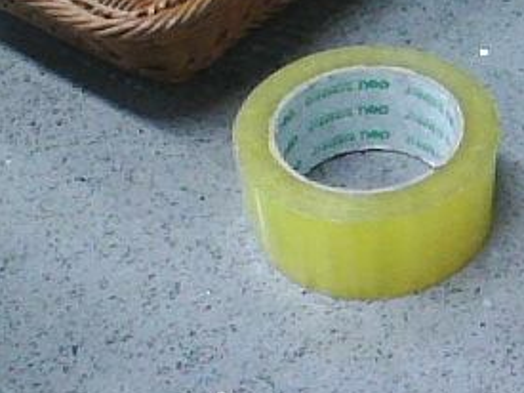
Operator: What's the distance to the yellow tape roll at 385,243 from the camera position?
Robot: 36.8 centimeters
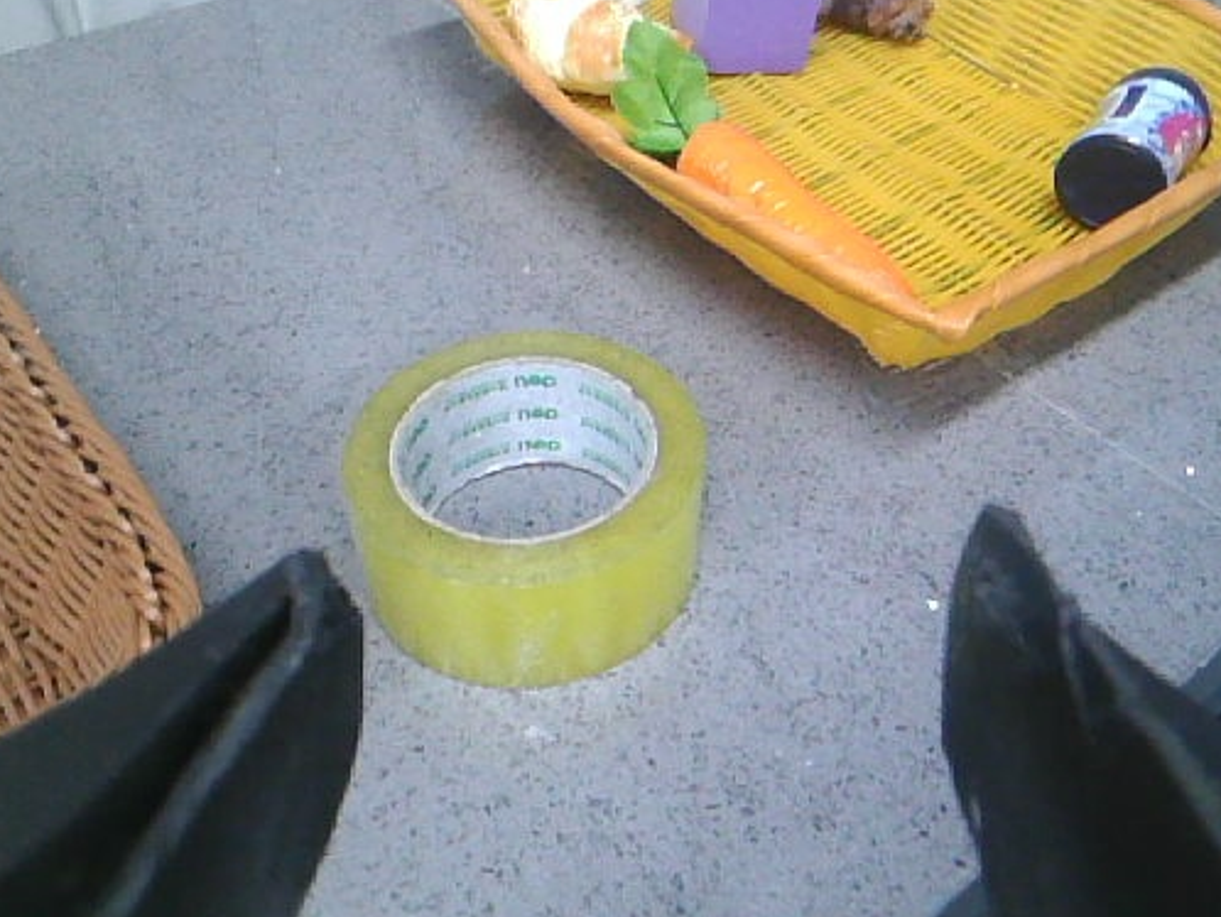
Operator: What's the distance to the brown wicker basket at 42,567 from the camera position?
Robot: 34.2 centimeters
